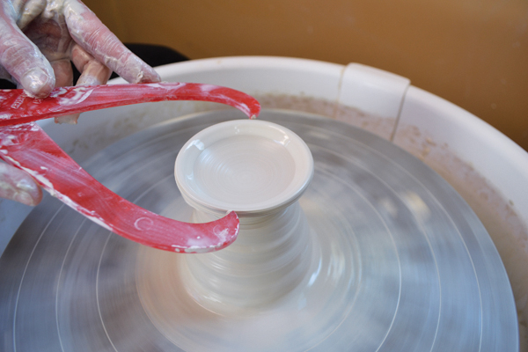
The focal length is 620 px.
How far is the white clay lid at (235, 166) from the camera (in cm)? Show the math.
Opposite edges: (174, 166), (313, 166)
Actual size ≈ 7.5 cm
Apparent size = 313 − 174 = 139 px
Depth = focal length × actual size ÷ apparent size = 620 × 7.5 ÷ 139 = 33.5 cm
